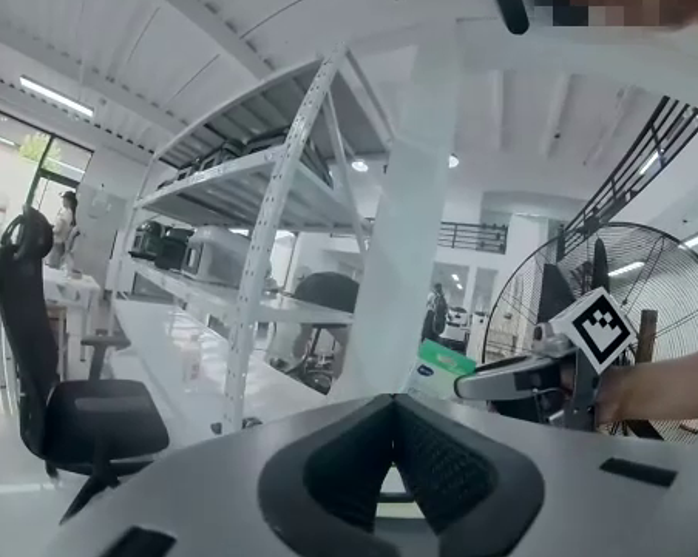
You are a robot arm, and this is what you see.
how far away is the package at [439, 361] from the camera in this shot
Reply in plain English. Maybe 23.7 cm.
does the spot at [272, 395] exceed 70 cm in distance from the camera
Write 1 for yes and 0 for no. 1
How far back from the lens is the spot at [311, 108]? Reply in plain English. Estimated at 57.0 cm.
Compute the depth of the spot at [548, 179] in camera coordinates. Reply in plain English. 450.8 cm from the camera.
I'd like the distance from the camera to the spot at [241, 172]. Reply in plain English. Approximately 67.3 cm.
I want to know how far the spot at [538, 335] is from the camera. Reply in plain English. It's 21.9 cm away.
